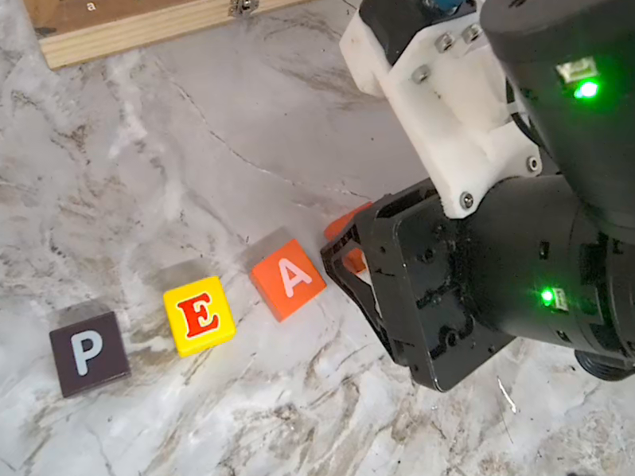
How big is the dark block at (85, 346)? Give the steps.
Actual span ≈ 2.9 cm
Edges: (78, 322), (98, 385)
Span in the image = √((98 - 78)² + (385 - 322)²) = 66 px
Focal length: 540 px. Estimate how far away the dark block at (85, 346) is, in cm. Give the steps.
Depth = focal length × actual span / span in the image = 540 × 2.9 / 66 = 23.7 cm
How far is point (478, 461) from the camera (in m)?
0.283
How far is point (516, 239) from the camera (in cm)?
17.8
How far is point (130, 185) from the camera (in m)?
0.292
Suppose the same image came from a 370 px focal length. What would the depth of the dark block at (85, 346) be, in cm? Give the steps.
Depth = focal length × actual span / span in the image = 370 × 2.9 / 66 = 16.3 cm
